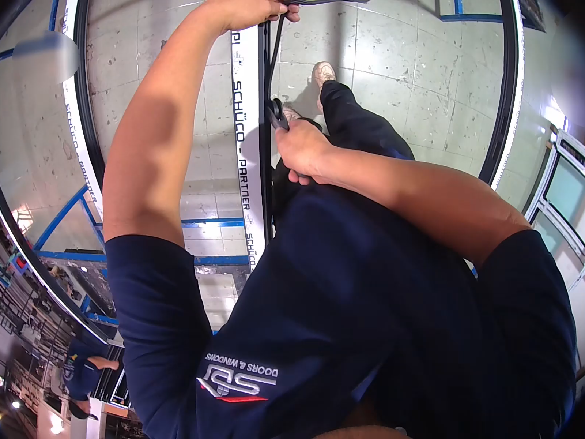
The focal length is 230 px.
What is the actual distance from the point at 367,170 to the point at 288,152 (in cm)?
11.3

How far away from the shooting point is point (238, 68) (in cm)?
30.5

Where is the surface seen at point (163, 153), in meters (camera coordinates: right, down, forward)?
(-0.121, -0.063, 0.181)

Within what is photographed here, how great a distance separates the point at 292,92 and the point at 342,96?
0.326m

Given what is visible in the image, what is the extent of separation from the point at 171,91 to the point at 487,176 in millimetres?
833

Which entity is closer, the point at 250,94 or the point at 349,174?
the point at 349,174

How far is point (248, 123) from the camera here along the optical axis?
37.0 cm

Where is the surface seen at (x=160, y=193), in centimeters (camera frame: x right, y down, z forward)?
(-13.1, -2.7, 19.6)

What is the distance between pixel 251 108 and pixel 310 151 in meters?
0.160

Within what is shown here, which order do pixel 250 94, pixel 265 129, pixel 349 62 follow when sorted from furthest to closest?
pixel 349 62 → pixel 265 129 → pixel 250 94

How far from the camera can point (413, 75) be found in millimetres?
1035

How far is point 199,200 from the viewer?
4.752 ft

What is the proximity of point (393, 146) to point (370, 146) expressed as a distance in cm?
5.5

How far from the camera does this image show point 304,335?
16.2cm

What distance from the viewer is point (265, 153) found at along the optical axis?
1.381 feet

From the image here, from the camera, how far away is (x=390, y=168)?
23.4 centimetres

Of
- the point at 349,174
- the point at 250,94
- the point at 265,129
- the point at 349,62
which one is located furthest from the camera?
the point at 349,62

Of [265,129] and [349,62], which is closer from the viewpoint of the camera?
[265,129]

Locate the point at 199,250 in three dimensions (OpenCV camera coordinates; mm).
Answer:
(-756, 250, 1712)

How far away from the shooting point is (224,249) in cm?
175.5

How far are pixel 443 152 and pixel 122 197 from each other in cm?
186.3

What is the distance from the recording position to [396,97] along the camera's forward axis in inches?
44.91
